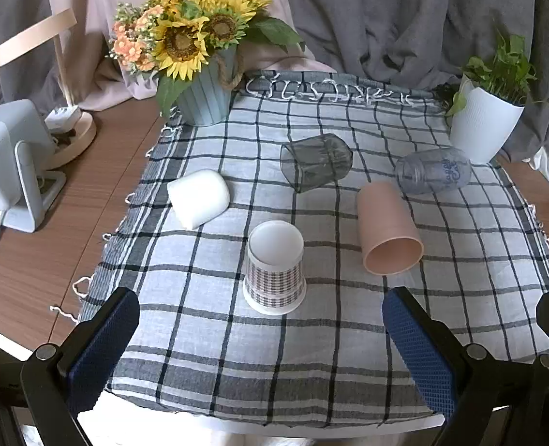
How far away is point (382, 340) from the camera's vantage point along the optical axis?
30.6cm

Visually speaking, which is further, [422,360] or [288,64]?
[288,64]

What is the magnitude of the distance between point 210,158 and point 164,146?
0.10 meters

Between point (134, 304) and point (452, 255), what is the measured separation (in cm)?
41.2

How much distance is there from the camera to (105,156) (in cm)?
50.9

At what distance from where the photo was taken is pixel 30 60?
0.52 m

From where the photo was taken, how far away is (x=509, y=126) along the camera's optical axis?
1.358ft

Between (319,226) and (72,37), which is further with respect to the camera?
(72,37)

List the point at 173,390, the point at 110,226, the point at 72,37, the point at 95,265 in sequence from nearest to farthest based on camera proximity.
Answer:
the point at 173,390 → the point at 95,265 → the point at 110,226 → the point at 72,37

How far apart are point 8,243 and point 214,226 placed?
390 mm

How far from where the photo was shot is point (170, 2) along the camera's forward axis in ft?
1.09

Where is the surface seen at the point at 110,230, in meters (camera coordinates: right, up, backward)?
(-0.245, -0.015, -0.397)

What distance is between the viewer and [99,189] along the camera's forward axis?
0.45 metres

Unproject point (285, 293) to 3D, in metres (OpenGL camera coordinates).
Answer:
(0.011, -0.073, -0.299)

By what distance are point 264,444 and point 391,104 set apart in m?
1.08

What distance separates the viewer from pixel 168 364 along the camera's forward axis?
28.4 cm

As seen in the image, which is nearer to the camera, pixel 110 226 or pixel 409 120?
pixel 110 226

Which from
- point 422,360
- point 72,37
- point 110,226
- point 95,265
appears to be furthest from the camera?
point 72,37

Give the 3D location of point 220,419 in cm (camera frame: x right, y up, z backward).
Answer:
(-5.3, -20.5, -25.7)

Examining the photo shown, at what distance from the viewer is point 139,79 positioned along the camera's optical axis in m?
0.62

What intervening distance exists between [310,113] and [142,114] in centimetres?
37.8

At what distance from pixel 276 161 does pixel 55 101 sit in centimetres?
64.6

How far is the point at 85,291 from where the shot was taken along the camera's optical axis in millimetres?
333
